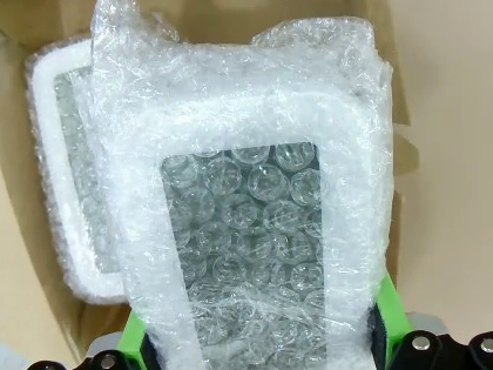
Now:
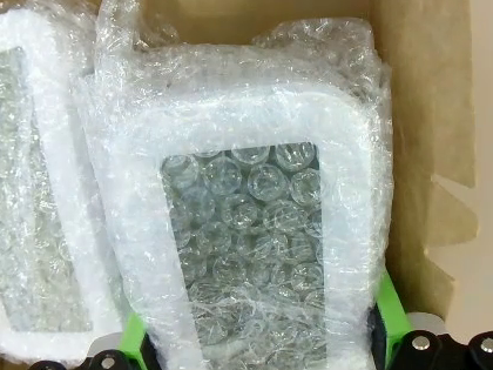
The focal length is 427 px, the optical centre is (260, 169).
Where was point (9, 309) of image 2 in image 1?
[98, 251]
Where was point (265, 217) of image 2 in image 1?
moved
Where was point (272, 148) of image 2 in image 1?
moved
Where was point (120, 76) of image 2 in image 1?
moved
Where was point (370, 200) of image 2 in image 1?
moved
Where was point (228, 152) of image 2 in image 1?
moved
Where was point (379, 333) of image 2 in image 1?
on the gripper
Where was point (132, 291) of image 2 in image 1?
moved
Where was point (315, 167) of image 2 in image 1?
moved
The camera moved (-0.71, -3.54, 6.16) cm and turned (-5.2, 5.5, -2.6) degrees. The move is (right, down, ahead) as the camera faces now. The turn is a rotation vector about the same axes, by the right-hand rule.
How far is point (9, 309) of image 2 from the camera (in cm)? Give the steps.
Same point in image 1: (98, 251)
Lens distortion: too large to triangulate
Estimated depth ≈ 14.1 cm
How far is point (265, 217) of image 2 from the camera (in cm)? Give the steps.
Same point in image 1: it moved, so can't triangulate
Estimated depth ≈ 10.9 cm
